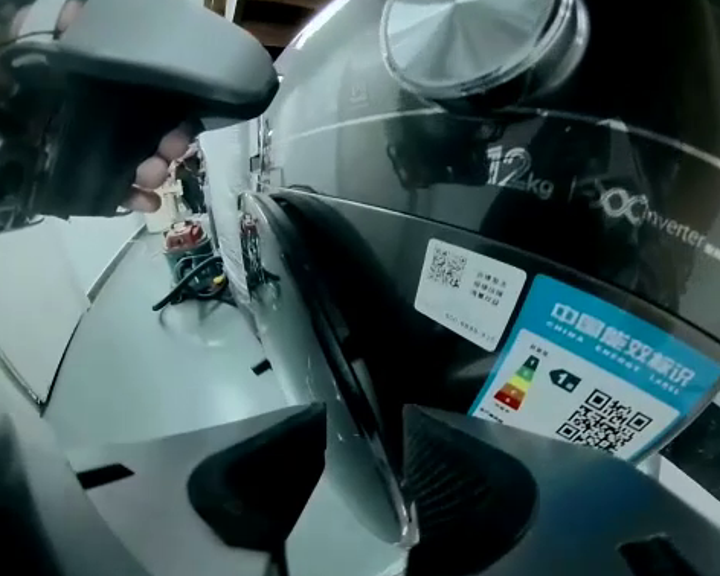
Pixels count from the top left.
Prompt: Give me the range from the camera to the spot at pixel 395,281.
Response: 0.105 m

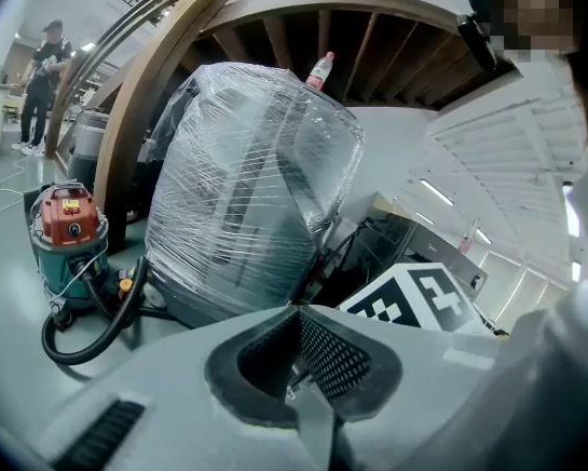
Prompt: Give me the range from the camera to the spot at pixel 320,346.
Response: 0.083 m

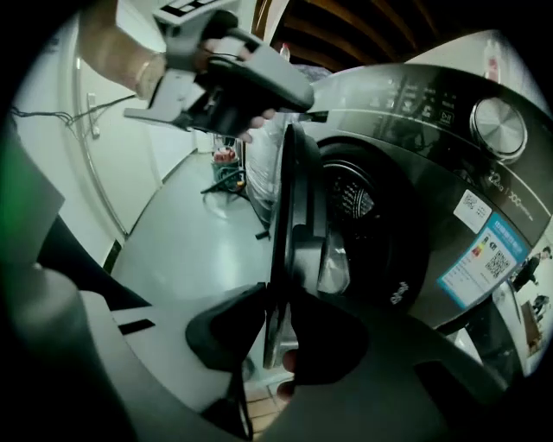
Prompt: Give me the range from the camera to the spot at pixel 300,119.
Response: 0.357 m

